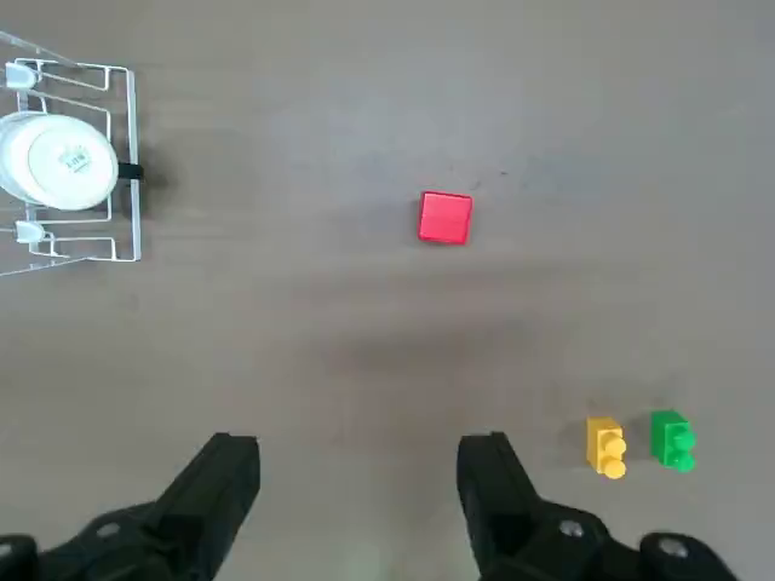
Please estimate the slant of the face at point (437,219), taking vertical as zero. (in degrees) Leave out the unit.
75

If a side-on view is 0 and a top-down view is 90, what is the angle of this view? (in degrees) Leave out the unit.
79

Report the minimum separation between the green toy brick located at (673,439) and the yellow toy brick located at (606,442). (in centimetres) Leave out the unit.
4.9

